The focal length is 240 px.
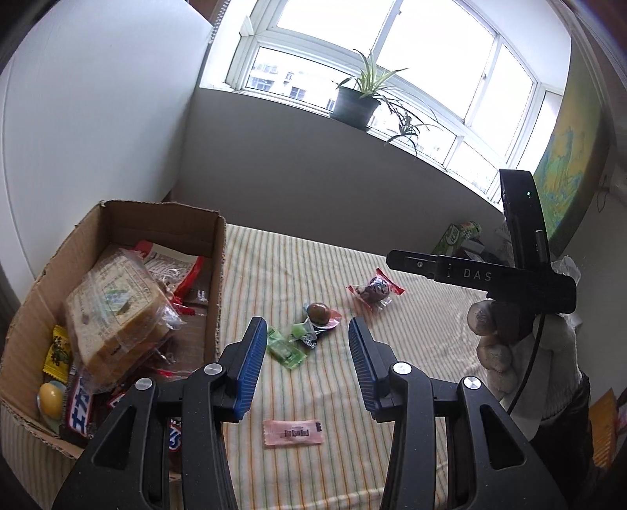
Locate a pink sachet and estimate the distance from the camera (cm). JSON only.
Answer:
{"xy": [292, 432], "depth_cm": 15.5}

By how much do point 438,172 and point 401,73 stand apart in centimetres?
93.3

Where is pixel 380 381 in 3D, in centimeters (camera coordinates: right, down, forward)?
(2.4, 4.1, 7.3)

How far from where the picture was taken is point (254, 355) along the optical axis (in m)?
0.092

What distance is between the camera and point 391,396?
69 millimetres

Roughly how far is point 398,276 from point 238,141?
578 millimetres

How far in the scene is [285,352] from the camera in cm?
21.9

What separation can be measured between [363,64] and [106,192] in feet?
4.798

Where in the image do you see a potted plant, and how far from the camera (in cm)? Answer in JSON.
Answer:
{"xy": [355, 104], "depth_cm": 61.9}

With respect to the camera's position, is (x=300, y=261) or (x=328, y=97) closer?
(x=300, y=261)

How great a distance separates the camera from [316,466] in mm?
138

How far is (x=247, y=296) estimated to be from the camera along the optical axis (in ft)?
0.857

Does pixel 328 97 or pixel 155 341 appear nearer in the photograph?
pixel 155 341

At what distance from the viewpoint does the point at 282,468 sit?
0.129 metres

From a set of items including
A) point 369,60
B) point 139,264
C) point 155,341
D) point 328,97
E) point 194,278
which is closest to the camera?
point 155,341

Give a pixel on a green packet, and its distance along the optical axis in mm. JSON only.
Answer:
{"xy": [284, 349], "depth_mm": 220}

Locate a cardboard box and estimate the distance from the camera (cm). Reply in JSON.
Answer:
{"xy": [220, 275], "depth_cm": 19.1}

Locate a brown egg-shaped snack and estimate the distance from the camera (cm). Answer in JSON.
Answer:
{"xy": [319, 312], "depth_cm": 25.4}

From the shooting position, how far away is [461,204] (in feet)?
2.922

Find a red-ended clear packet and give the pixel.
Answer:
(374,292)

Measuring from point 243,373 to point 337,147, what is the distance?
74.1cm

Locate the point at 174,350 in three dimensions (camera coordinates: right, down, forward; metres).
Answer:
(-0.114, 0.075, 0.171)

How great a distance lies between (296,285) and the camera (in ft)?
0.995
